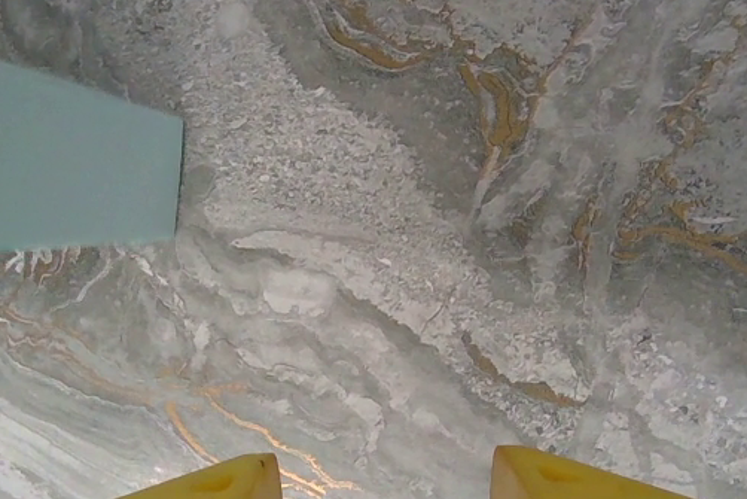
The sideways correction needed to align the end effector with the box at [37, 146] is 0.080 meters to the left.
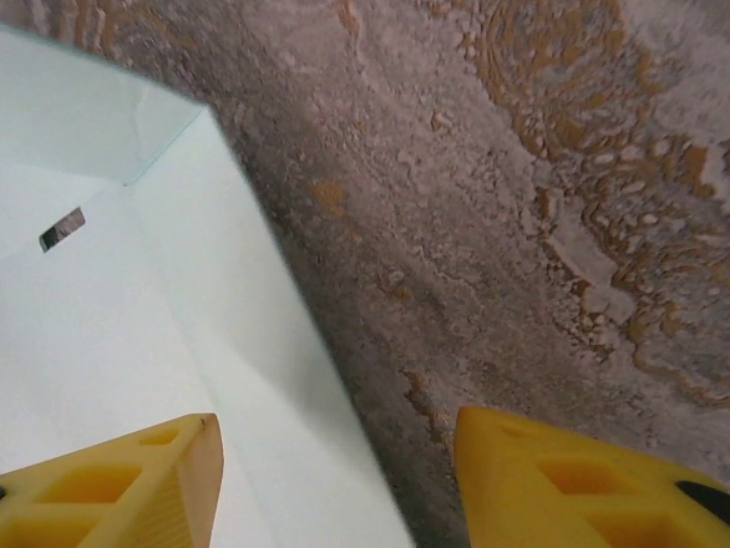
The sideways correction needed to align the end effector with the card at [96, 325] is 0.070 meters to the left.
